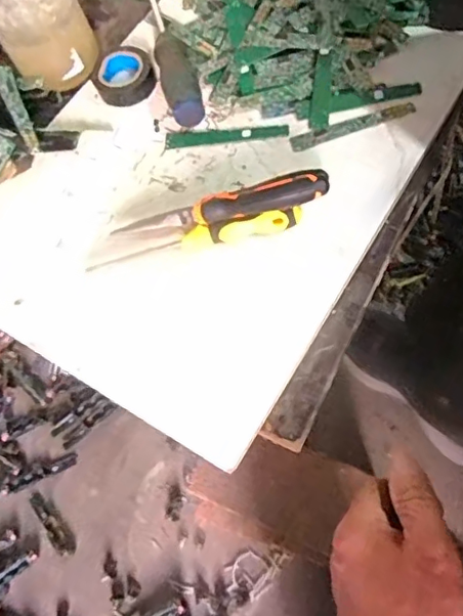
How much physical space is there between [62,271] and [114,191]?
7.5 centimetres

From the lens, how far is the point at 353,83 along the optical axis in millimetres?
450

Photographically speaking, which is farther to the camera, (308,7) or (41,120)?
(41,120)

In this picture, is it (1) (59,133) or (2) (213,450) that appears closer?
(2) (213,450)

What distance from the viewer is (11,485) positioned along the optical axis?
82.0 cm

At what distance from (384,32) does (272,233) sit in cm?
19.4

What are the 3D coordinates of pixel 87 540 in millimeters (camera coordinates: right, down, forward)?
(-186, 304, 781)

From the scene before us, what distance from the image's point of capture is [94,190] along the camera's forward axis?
45.9 cm

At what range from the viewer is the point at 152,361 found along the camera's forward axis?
391 millimetres

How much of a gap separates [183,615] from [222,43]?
641 mm

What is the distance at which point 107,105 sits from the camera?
492mm

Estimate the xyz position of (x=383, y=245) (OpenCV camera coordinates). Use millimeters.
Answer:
(110, -46, 411)

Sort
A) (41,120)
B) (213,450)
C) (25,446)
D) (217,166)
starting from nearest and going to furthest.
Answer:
(213,450) → (217,166) → (41,120) → (25,446)

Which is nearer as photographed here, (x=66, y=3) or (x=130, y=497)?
(x=66, y=3)

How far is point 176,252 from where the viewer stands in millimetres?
415

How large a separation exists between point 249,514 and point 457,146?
611 millimetres

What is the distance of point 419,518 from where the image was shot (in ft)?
0.946

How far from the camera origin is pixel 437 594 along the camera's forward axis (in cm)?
25.3

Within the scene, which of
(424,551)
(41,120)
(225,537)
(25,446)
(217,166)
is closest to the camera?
(424,551)

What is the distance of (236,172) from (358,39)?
143mm

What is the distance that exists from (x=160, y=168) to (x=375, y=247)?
7.01 inches

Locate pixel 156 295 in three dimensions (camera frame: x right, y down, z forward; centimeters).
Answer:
(-5.2, -0.9, 41.1)

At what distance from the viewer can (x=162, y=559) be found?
75.6cm
